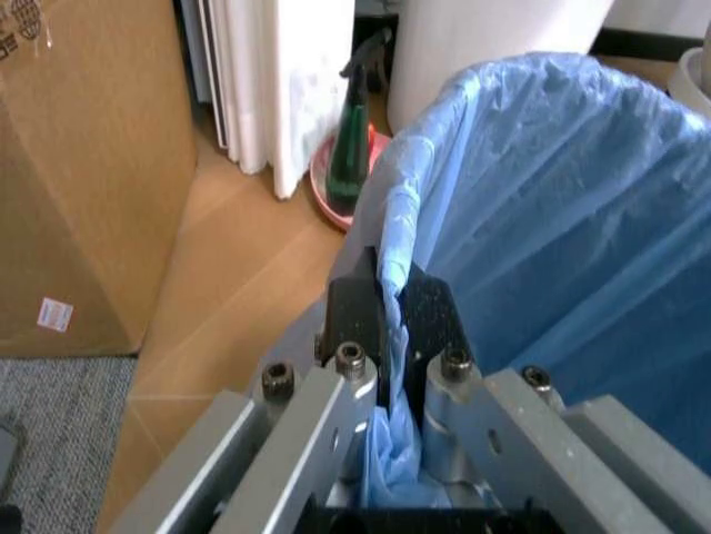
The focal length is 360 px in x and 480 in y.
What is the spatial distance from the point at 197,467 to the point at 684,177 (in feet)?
0.75

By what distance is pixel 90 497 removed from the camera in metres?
0.40

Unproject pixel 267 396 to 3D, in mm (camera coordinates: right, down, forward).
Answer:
(-21, 23, 87)

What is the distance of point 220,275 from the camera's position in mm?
558

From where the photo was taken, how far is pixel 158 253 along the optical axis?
0.51 m

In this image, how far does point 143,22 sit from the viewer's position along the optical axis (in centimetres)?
44.2

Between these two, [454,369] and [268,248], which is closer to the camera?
[454,369]

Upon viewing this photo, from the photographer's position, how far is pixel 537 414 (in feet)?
0.22

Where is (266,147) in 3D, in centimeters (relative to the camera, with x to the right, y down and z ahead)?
(-15.6, -16.1, 64.4)

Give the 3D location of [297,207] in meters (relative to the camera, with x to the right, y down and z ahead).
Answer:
(-0.100, -0.081, 0.646)

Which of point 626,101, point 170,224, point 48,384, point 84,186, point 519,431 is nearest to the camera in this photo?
point 519,431

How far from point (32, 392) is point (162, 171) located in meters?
0.26

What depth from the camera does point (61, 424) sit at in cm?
43.2

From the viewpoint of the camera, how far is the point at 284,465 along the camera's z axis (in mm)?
63

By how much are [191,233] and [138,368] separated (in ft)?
0.60

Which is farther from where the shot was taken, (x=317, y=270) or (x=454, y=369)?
(x=317, y=270)

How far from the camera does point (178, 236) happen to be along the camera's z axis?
0.58 m

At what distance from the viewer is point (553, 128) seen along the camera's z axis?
0.17m

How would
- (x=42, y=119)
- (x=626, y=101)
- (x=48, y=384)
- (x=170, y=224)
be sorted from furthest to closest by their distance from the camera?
(x=170, y=224)
(x=48, y=384)
(x=42, y=119)
(x=626, y=101)

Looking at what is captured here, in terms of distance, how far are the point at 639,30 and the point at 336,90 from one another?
1055 mm

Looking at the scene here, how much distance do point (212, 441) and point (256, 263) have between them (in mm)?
522

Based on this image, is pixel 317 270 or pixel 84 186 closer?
pixel 84 186

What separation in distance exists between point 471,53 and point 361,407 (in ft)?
1.98
